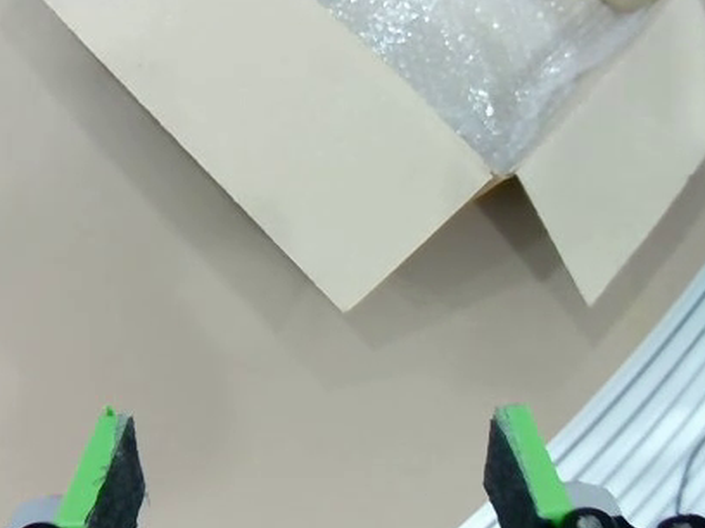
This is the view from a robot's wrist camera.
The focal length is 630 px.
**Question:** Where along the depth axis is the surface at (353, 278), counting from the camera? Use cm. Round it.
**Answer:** 40 cm

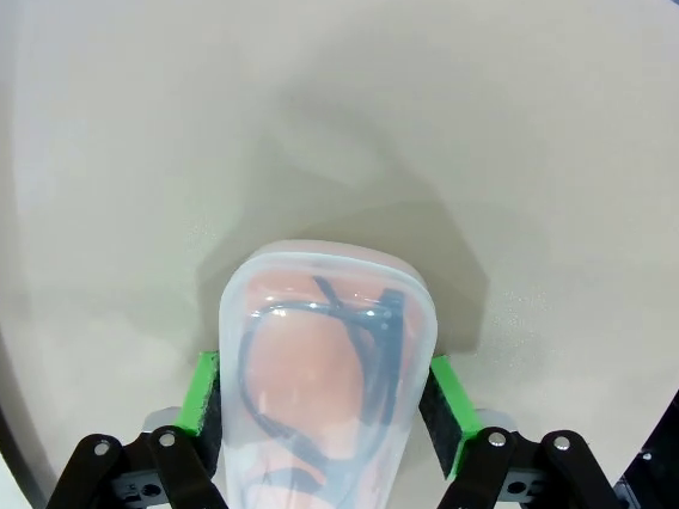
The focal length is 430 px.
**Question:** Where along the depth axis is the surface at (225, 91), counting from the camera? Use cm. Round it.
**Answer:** 12 cm

